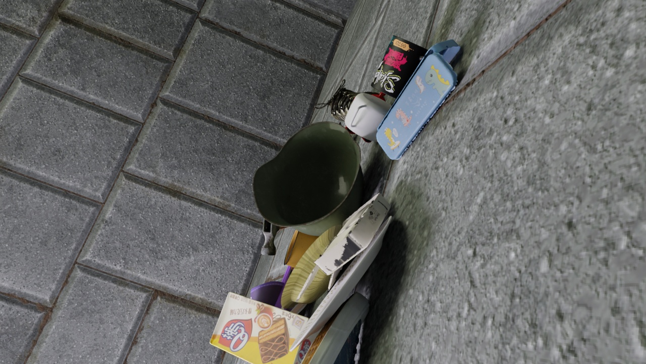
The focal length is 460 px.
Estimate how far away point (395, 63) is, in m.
0.80
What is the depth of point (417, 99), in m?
0.72
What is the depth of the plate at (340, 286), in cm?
68.1
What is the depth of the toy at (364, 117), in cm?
102.4
